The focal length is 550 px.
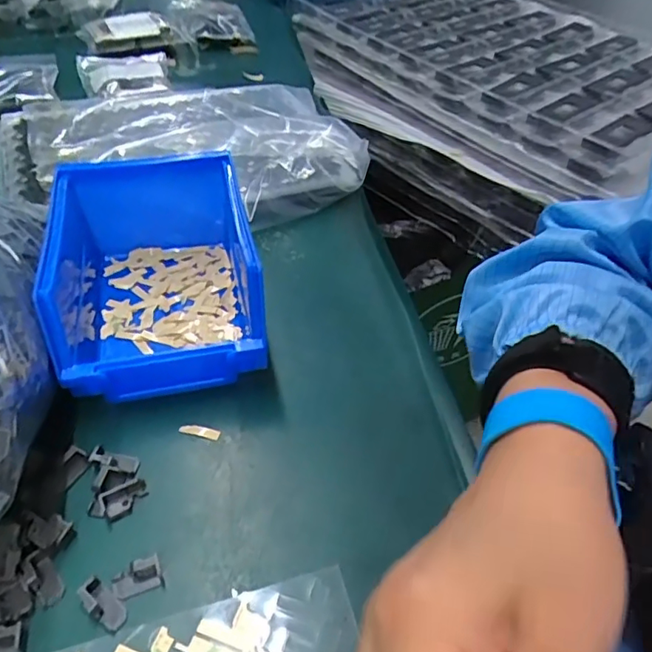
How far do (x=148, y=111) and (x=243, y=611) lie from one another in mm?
425

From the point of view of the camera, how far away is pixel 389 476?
0.920 ft

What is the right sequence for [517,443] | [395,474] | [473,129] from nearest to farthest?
[517,443]
[395,474]
[473,129]

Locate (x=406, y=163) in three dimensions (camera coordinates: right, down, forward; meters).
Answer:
(0.094, -0.188, 0.635)

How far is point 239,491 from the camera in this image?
0.27 m

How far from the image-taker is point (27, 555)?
0.23 meters

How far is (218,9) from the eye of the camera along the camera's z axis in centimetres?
63.2

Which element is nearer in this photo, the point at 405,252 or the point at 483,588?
the point at 483,588

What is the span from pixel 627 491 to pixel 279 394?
0.18m

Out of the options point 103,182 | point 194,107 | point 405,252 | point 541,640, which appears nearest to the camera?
point 541,640

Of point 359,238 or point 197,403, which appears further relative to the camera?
point 359,238

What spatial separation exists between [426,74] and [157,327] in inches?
16.30

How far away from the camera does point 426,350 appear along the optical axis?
0.33 meters

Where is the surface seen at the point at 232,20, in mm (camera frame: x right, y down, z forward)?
(-106, -345, 618)

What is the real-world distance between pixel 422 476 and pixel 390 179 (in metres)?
0.46

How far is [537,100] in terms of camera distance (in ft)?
1.77

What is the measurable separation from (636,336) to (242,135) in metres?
0.33

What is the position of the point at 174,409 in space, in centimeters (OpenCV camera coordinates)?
(-8.3, 4.5, 29.8)

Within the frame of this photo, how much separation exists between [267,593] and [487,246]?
0.46 metres

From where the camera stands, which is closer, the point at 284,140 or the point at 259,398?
the point at 259,398

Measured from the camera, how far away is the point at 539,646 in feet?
0.45

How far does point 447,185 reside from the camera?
606 millimetres

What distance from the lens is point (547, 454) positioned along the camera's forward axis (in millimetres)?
176
